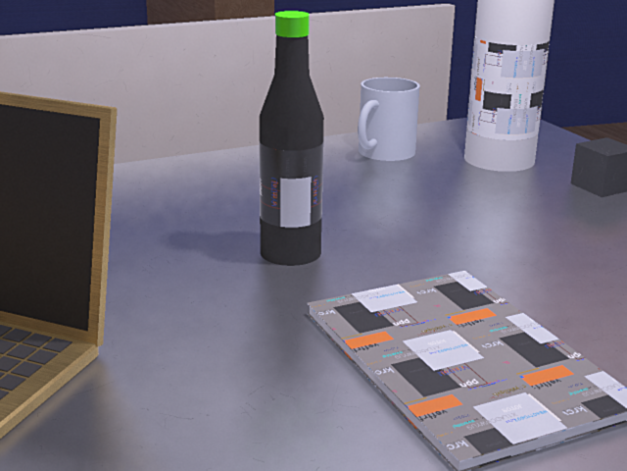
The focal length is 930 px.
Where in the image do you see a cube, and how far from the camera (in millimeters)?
(601, 167), 1051 millimeters

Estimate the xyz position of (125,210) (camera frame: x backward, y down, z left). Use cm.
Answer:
(-100.1, -2.7, 20.3)

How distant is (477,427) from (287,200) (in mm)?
309

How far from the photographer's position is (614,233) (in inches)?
38.05

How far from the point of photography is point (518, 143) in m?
1.123

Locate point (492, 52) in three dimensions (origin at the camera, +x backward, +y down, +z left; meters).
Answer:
(-1.086, -0.214, -0.210)

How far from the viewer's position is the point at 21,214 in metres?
0.727

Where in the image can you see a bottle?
(291, 151)

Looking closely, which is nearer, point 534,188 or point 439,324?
point 439,324

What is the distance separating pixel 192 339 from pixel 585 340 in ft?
1.058

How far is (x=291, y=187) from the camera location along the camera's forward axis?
85.0cm

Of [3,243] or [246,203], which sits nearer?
[3,243]

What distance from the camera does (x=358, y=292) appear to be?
80.9cm

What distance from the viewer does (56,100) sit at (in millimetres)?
701

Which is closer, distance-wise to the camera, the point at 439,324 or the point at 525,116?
the point at 439,324

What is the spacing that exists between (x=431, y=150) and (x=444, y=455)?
644mm

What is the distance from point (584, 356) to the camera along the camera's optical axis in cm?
73.8

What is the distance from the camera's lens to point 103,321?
0.723 meters

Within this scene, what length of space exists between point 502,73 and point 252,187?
0.323 meters
